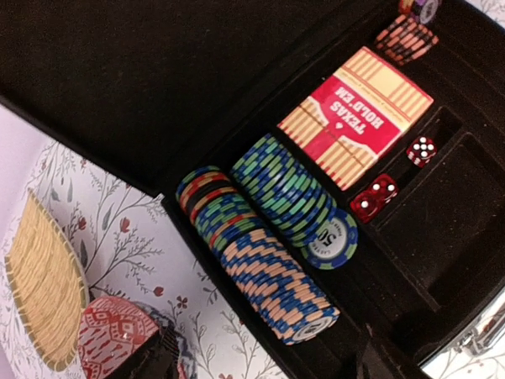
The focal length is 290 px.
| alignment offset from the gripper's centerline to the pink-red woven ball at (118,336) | left 0.13 meters / down 0.12 meters |
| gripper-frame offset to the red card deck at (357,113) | right 0.06 meters / up 0.06 meters / forward 0.12 meters |
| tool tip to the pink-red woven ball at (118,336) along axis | 0.08 meters |
